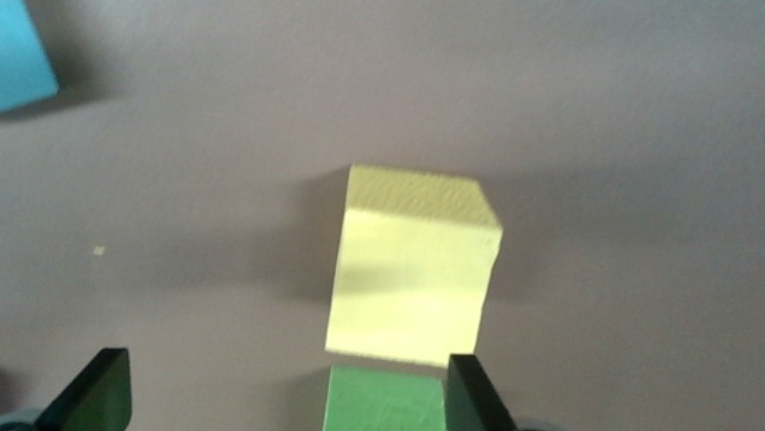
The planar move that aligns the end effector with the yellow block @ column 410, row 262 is 1.7 inches right and 1.0 inches up.
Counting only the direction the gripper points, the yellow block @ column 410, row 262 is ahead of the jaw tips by 1.8 inches.
